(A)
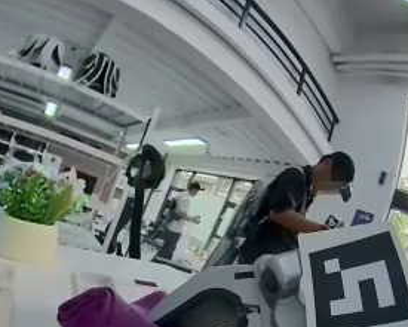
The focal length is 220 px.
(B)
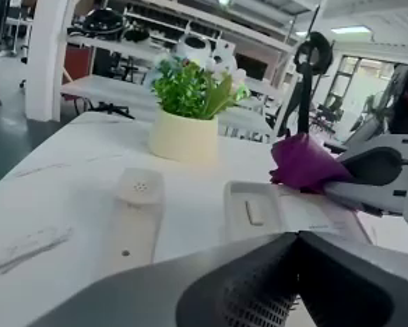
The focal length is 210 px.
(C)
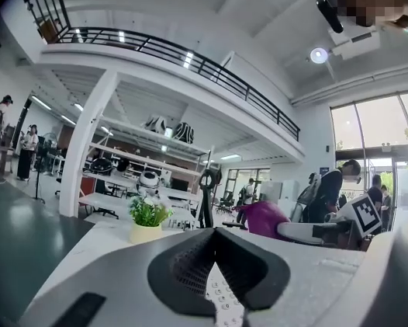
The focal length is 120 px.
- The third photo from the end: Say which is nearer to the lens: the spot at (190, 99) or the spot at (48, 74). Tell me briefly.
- Looks like the spot at (48, 74).
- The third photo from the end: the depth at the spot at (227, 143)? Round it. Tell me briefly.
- I'd estimate 15 feet.
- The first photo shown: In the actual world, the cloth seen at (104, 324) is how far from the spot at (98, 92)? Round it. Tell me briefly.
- Roughly 6 feet.
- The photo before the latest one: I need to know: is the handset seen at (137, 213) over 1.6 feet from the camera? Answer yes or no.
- no
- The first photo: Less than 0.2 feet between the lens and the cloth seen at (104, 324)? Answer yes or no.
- no
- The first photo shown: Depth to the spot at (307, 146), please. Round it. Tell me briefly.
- That's 11 feet.
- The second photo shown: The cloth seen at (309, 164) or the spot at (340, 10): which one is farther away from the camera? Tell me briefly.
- The more distant is the spot at (340, 10).
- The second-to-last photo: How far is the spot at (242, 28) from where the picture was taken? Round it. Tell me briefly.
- Close to 5 feet.
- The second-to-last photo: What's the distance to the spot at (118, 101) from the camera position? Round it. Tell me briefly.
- 6 feet from the camera.
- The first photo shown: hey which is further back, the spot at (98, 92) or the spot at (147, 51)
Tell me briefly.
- That's the spot at (147, 51).
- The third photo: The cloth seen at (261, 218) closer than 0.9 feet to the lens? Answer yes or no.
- yes
